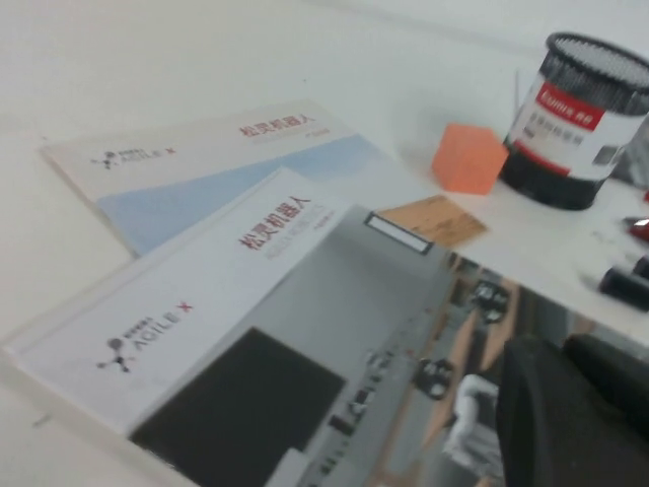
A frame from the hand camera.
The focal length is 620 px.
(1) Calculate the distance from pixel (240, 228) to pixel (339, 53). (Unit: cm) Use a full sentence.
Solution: The estimated distance from pixel (339, 53) to pixel (240, 228) is 36 cm.
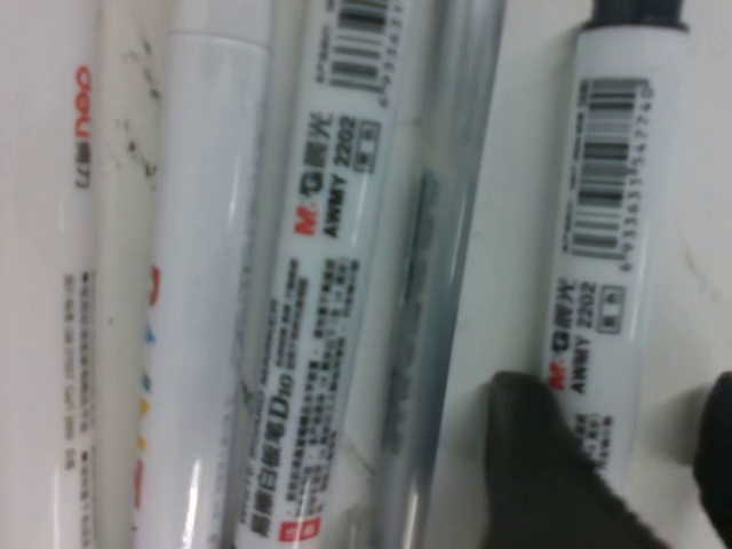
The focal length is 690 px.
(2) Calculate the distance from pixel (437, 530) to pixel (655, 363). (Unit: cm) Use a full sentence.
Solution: The estimated distance from pixel (655, 363) to pixel (437, 530) is 5 cm.
